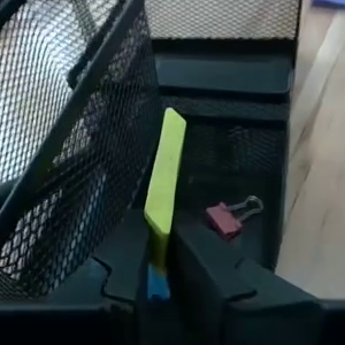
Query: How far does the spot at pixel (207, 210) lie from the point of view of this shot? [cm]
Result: about 17.4 centimetres
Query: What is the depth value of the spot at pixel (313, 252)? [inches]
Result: about 6.5 inches
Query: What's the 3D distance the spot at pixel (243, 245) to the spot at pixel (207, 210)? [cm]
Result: about 2.1 centimetres
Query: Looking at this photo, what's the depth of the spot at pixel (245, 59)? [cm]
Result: about 24.5 centimetres
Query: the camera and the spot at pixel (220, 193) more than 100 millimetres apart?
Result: yes
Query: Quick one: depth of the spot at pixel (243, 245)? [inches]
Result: about 6.5 inches
